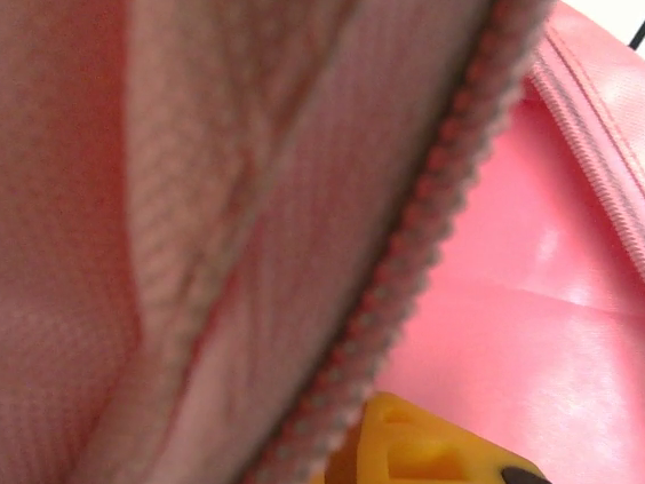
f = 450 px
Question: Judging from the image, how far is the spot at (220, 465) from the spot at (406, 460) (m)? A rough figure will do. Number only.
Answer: 0.03

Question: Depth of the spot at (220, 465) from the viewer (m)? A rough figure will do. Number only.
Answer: 0.06

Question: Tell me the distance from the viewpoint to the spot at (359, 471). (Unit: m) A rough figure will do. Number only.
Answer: 0.06

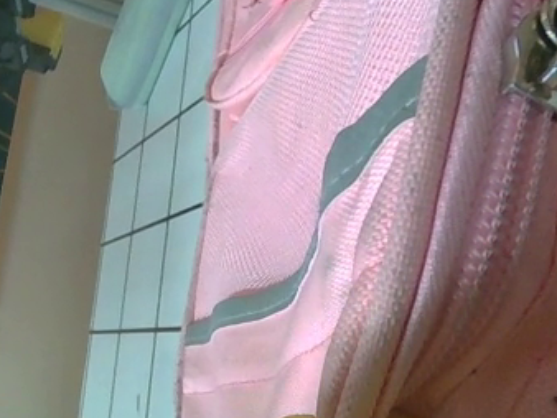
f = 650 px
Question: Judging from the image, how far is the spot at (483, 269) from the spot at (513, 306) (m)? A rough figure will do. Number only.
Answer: 0.01

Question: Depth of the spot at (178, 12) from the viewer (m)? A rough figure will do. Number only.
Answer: 0.66

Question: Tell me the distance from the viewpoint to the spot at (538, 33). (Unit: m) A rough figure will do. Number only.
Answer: 0.09

